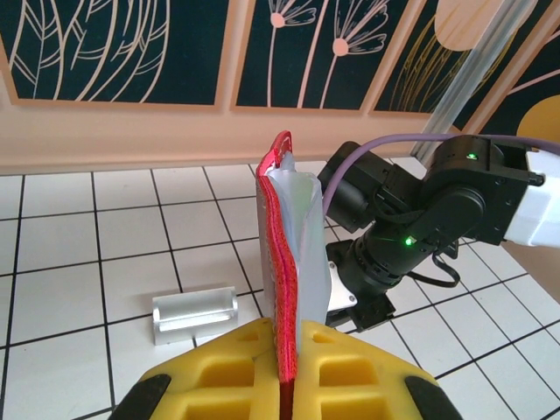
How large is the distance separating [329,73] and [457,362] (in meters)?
0.57

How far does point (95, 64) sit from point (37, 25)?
0.08 m

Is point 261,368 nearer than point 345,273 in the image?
Yes

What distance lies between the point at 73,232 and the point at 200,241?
189 mm

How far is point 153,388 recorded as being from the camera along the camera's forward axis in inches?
2.35

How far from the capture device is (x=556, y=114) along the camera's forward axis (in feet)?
2.33

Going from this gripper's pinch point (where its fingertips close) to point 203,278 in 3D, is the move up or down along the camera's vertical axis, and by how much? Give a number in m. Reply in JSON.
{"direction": "down", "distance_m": 0.065}

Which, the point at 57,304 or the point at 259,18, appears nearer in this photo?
the point at 57,304

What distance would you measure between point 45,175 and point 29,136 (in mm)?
67

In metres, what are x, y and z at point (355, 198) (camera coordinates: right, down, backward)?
(0.069, -0.012, -0.309)

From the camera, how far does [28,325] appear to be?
0.41 m

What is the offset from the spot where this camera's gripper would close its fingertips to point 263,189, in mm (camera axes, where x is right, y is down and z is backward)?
(-5, -40, -3)

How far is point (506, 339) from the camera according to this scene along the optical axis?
579mm

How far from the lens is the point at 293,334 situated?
0.07 metres

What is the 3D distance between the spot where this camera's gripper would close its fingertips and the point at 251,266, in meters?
0.47

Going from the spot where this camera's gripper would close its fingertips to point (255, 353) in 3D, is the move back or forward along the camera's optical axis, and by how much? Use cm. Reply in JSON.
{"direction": "back", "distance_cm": 2.1}

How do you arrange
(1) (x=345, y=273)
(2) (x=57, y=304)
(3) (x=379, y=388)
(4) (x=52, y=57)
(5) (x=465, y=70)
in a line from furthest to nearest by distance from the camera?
(5) (x=465, y=70)
(4) (x=52, y=57)
(2) (x=57, y=304)
(1) (x=345, y=273)
(3) (x=379, y=388)

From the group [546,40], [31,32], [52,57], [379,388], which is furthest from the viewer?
[546,40]

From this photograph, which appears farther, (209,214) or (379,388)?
(209,214)

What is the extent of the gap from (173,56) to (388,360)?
0.61 meters

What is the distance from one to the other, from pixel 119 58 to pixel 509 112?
32.36 inches

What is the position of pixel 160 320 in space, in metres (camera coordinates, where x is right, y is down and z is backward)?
(-0.145, 0.134, -0.425)

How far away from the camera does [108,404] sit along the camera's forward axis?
374 millimetres

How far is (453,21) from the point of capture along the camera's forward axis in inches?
28.82

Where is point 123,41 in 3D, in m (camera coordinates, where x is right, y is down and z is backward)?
(-0.236, -0.261, -0.525)

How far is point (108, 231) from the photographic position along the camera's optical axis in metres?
0.53

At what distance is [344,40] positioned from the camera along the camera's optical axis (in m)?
0.67
